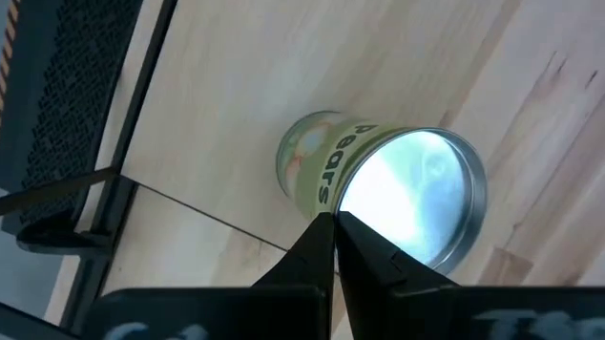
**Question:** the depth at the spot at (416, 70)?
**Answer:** approx. 20.7 centimetres

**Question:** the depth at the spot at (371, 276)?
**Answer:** approx. 6.7 centimetres

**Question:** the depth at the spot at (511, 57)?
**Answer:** approx. 24.3 centimetres

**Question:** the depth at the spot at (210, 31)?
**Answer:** approx. 21.0 centimetres

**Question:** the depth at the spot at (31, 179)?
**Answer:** approx. 57.8 centimetres

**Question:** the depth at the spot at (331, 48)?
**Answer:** approx. 20.7 centimetres

